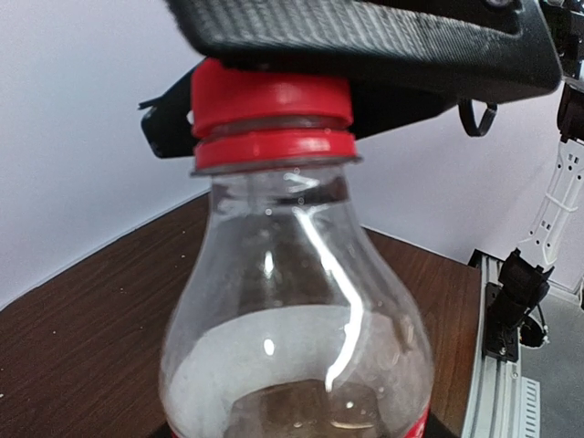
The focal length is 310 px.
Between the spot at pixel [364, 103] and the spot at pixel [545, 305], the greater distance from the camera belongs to the spot at pixel [545, 305].
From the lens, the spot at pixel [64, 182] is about 45.2 cm away.
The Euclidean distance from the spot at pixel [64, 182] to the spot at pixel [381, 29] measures 61.5 cm.
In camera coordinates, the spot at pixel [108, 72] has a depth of 45.8 cm.
